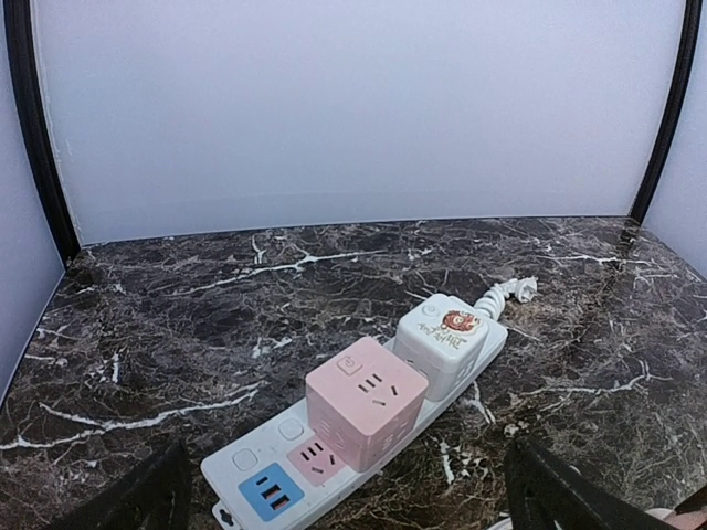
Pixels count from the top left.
From where the picture was taken, the spot at pixel (260, 497) is about 21.5 cm away.
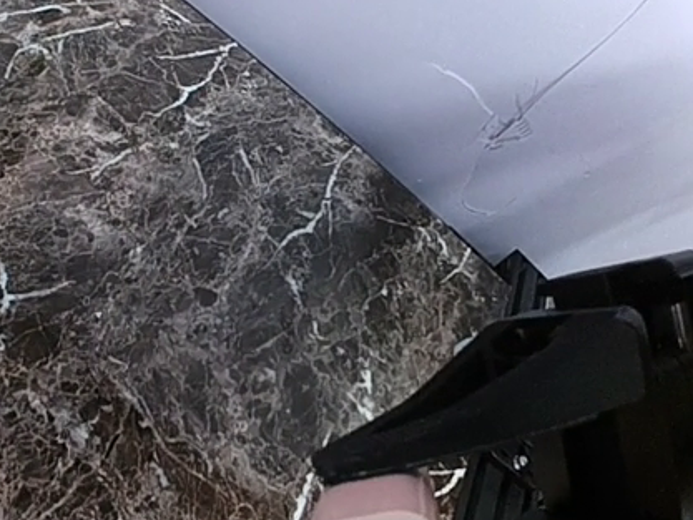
From where the picture was taken, the spot at pixel (65, 266) is about 32.7 cm away.
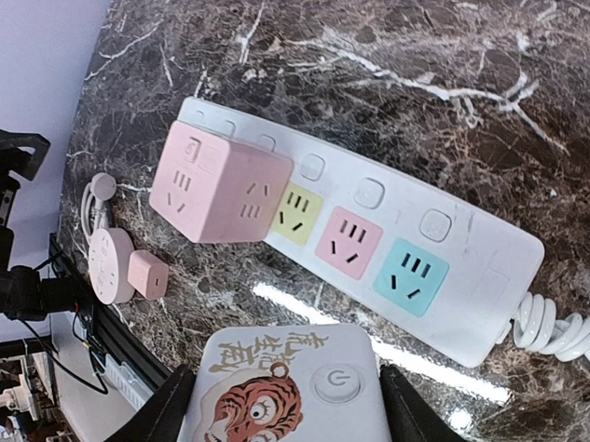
From where the picture was taken, the spot at pixel (147, 124) is about 35.5 cm away.
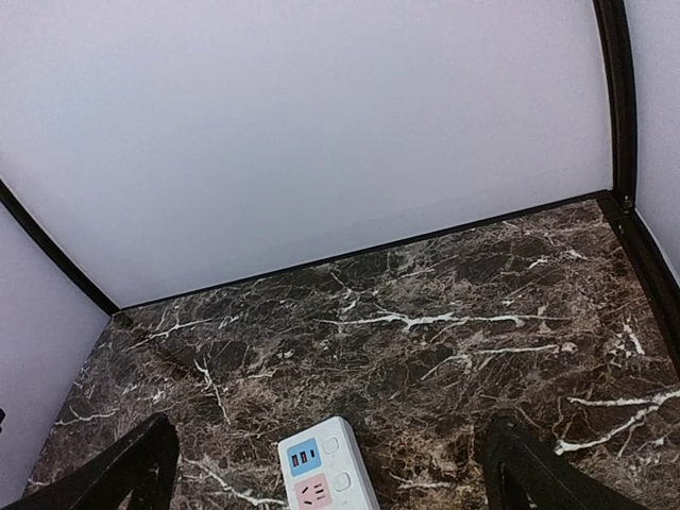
From where the picture was taken, the spot at pixel (334, 20) is about 36.8 cm away.
